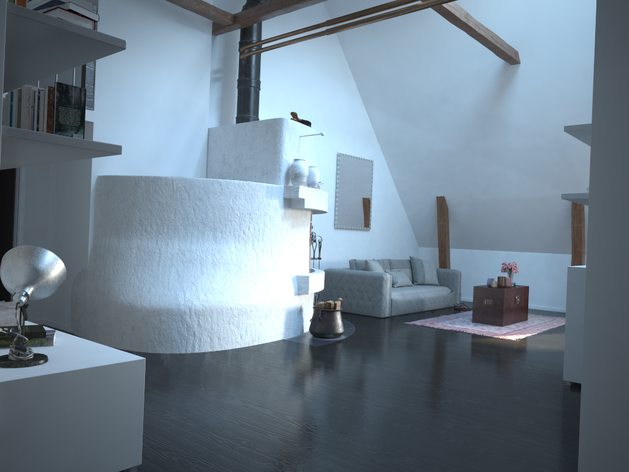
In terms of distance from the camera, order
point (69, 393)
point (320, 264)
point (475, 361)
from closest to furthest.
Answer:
point (69, 393)
point (475, 361)
point (320, 264)

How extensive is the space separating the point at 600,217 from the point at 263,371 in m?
2.81

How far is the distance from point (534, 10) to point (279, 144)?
3740 millimetres

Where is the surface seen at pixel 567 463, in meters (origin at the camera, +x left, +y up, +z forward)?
(-1.26, -1.13, 2.71)

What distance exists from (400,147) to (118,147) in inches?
294

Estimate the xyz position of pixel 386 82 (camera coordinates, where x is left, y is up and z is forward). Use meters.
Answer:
(-1.14, 2.42, 8.59)

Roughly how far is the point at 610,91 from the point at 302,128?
404 cm

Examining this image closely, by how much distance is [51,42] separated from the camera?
7.34 ft

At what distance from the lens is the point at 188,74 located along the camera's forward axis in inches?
244

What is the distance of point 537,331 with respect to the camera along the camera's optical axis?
6.79 metres

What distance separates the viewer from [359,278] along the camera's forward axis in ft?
25.1

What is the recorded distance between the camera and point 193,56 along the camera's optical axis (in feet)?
20.5

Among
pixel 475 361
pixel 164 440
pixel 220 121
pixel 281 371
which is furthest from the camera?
pixel 220 121

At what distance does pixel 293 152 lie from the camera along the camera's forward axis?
5853 millimetres

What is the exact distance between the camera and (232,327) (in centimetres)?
506

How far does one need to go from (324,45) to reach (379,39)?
84 cm

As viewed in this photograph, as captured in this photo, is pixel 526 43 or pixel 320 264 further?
pixel 320 264

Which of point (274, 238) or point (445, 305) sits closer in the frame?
point (274, 238)

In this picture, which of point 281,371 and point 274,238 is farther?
point 274,238

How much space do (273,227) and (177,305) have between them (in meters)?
1.32

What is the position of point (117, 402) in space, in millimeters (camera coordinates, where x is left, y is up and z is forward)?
(836, -706, 2313)

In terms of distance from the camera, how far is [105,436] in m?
2.27

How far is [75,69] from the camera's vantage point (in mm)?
5642
